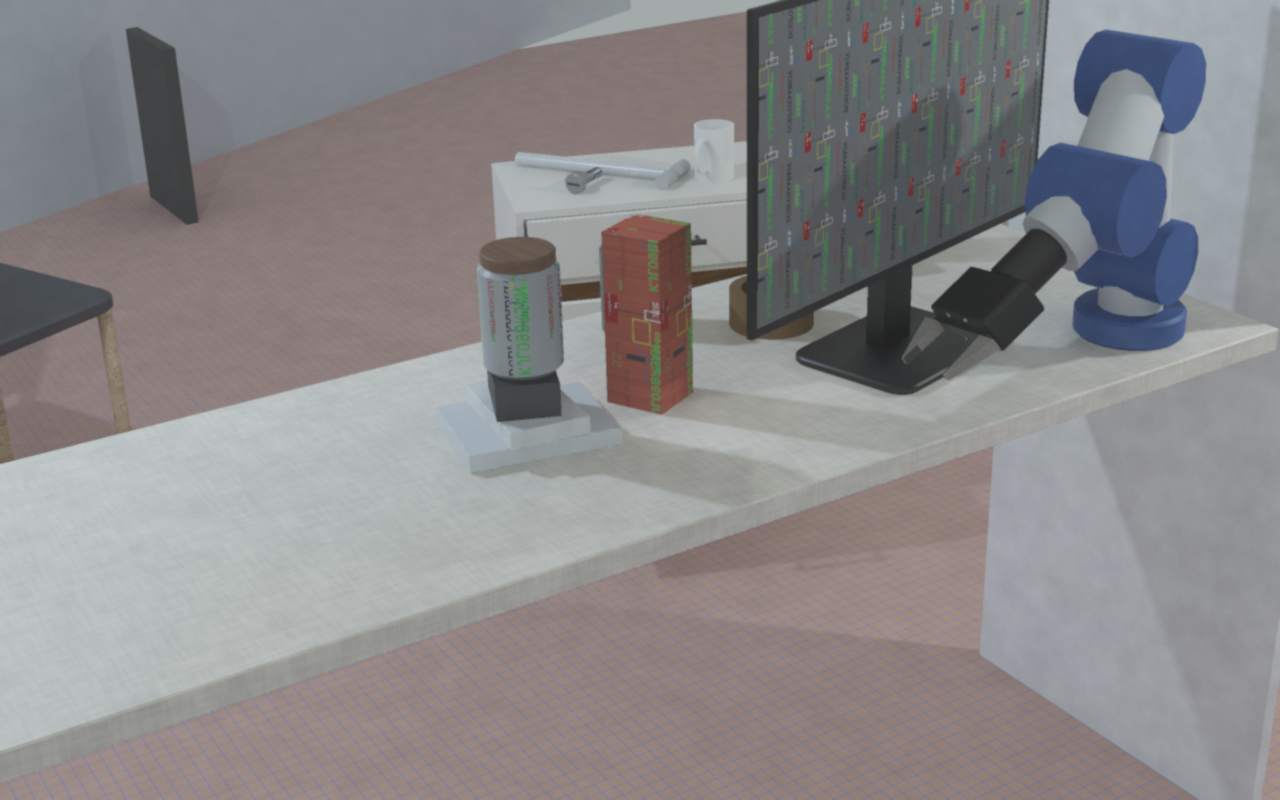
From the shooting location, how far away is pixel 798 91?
1.798 metres

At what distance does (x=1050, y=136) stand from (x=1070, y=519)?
57.9cm

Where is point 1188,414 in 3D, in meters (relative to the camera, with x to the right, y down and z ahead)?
(0.746, 0.020, 2.380)

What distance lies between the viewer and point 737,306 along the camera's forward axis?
213.8cm

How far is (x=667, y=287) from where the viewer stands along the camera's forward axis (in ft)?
6.213

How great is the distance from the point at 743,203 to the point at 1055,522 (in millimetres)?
820

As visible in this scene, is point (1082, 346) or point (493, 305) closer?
point (493, 305)

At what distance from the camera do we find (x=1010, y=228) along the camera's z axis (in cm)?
248.0

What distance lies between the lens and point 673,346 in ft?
6.339

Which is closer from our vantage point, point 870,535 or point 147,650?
point 147,650

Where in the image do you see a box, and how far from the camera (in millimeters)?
[648,312], 1899 millimeters

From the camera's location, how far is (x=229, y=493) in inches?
70.70

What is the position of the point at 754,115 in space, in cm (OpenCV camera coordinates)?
(11.5, -28.5, 175.6)

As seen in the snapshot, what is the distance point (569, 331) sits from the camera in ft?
7.123

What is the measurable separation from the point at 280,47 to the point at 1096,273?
423.5cm

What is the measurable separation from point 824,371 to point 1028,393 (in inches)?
9.18

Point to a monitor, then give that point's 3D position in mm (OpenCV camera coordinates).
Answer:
(881,162), at (268, -264, 1945)

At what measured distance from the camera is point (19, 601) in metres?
1.610

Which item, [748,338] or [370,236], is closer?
[748,338]
